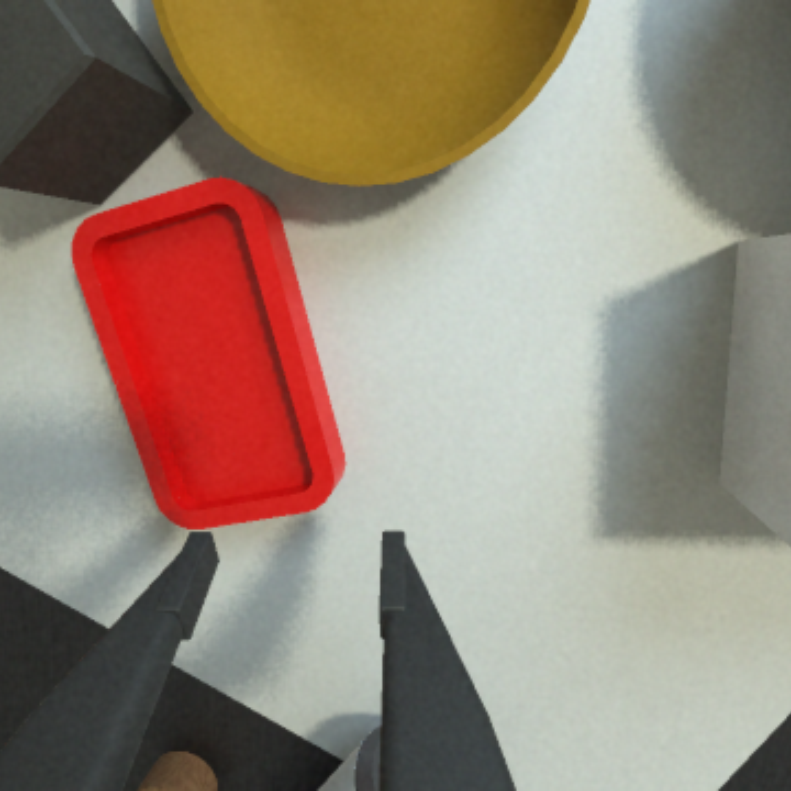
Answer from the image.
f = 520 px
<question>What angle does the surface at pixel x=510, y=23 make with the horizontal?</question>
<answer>34°</answer>
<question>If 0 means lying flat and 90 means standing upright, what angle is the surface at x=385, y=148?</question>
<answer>45°</answer>
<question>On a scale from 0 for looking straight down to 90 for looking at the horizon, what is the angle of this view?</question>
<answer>16°</answer>
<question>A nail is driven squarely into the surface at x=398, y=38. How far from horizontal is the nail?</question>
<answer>90°</answer>
